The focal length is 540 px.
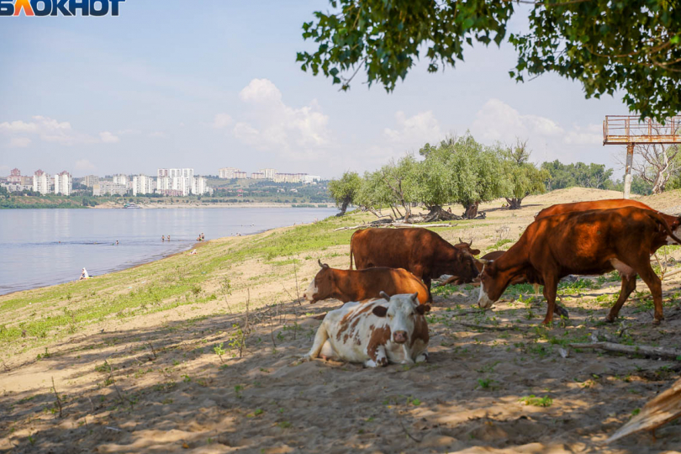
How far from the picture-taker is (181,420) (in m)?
5.91

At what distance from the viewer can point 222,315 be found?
13.9 metres

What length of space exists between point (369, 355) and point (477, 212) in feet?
137

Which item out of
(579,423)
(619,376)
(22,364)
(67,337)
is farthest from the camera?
(67,337)

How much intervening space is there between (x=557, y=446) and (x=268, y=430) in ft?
8.85

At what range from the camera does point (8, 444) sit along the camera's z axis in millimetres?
6190

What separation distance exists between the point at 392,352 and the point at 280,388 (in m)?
1.53

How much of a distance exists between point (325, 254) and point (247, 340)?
16310mm

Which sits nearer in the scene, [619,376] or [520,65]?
[619,376]

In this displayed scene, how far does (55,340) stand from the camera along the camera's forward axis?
1496 centimetres

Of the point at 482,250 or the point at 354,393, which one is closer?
the point at 354,393

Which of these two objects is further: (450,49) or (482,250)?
(482,250)

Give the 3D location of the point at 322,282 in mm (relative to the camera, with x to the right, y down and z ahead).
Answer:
(-335, 1040, 9999)

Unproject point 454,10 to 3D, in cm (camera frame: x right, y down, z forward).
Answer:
(143, -272, 673)

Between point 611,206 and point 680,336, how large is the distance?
3.89m

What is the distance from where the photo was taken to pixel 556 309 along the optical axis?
892cm

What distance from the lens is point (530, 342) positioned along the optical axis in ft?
25.1

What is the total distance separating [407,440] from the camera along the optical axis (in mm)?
4751

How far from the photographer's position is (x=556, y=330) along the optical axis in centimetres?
821

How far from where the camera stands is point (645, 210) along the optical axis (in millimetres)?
7852

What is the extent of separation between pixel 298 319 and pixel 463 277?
4.01m

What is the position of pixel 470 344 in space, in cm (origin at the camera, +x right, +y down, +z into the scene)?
(192, 173, 793)

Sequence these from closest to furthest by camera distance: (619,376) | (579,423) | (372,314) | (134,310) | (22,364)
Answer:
1. (579,423)
2. (619,376)
3. (372,314)
4. (22,364)
5. (134,310)
